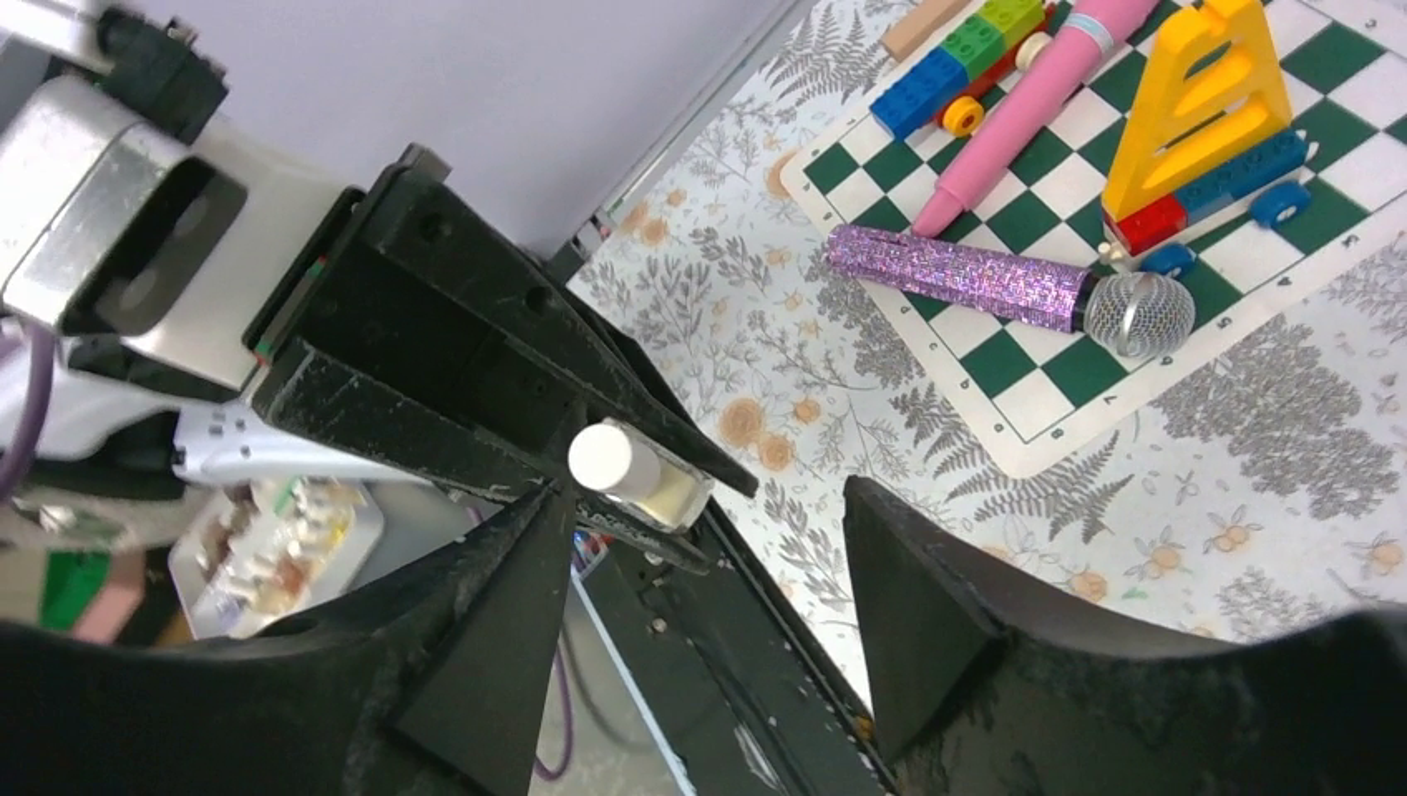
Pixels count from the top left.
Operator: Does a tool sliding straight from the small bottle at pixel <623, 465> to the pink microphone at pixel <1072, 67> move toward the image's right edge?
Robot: Yes.
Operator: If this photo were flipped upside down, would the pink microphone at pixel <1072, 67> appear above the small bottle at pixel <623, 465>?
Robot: No.
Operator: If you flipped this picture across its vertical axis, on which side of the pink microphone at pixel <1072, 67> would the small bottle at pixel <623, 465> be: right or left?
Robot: Right.
